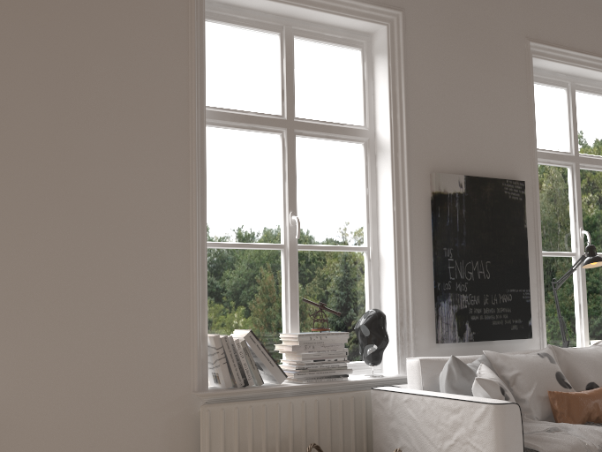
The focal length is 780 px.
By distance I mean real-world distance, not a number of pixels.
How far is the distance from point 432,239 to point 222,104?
1312 mm

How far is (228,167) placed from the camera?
3827 millimetres

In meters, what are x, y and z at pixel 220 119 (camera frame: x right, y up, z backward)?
(-0.39, 0.51, -3.79)

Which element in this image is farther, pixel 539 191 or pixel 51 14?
pixel 539 191

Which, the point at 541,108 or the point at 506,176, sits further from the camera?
the point at 541,108

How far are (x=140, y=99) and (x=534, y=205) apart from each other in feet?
7.94

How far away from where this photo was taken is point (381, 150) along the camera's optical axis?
420cm

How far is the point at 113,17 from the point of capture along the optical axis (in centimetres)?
339

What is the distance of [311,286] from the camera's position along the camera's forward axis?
400 cm

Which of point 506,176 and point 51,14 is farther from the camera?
point 506,176

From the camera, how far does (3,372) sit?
3.01 m

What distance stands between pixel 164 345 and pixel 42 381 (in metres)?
0.51

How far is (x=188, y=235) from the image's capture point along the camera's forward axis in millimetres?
3459

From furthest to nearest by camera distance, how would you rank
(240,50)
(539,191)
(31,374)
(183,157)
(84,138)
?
1. (539,191)
2. (240,50)
3. (183,157)
4. (84,138)
5. (31,374)

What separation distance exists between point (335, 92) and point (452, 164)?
2.48 feet

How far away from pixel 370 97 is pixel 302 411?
68.6 inches

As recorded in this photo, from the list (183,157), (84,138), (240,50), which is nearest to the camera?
(84,138)

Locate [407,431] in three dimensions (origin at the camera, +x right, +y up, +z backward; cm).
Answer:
(47, -90, -343)

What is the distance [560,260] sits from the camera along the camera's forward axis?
497 centimetres

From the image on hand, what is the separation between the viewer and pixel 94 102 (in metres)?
3.31

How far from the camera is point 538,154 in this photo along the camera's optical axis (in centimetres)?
491

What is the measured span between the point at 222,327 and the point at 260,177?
0.77 m

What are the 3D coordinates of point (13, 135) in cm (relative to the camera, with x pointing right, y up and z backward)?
(-113, 36, -313)
